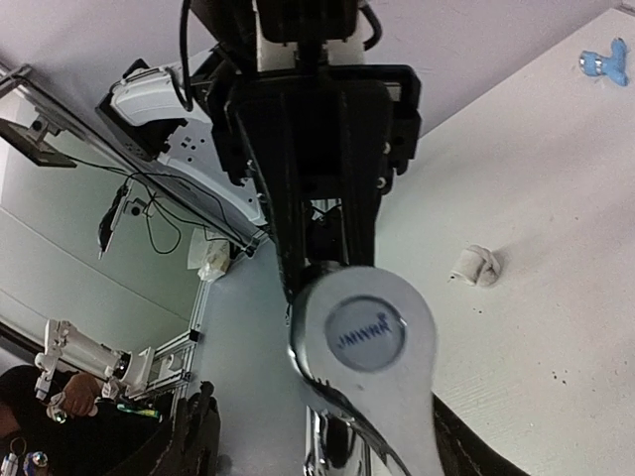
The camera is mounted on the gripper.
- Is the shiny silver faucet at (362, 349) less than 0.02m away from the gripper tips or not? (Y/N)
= N
